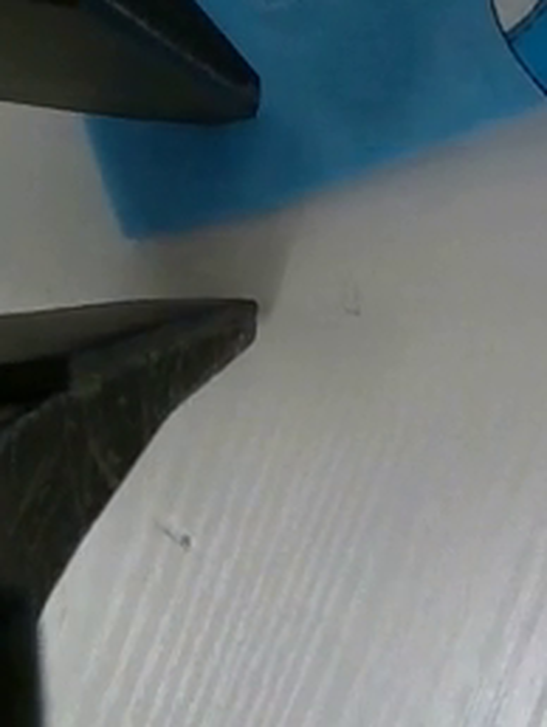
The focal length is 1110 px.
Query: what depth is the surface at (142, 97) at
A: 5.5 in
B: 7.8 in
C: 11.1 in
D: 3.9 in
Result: A
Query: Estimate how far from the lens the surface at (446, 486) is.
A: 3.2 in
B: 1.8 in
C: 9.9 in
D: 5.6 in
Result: D
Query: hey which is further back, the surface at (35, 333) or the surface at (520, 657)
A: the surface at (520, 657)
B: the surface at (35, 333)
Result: A
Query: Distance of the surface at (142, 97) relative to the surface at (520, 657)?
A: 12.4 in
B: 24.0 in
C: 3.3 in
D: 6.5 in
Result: C
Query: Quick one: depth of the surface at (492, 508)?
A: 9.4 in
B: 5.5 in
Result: B
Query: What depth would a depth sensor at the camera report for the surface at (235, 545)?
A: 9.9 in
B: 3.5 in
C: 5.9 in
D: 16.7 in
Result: C
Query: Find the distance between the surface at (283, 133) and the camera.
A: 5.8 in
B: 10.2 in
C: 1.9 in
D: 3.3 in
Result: A
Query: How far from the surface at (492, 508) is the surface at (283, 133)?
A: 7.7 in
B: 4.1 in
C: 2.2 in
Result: C
